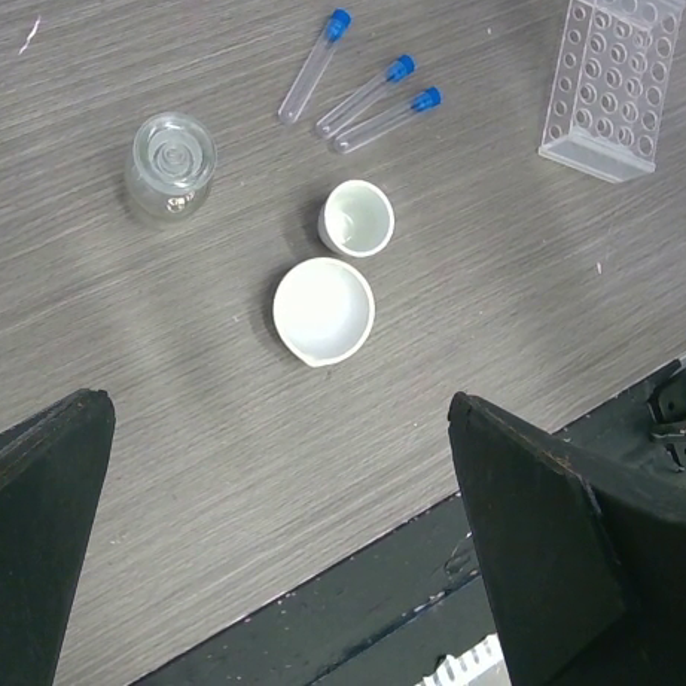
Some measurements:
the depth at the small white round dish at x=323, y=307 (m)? 0.368 m
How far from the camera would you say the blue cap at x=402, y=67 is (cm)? 38.7 cm
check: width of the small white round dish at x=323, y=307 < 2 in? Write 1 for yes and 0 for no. 0
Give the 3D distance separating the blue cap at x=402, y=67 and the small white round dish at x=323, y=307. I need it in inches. 6.7 in
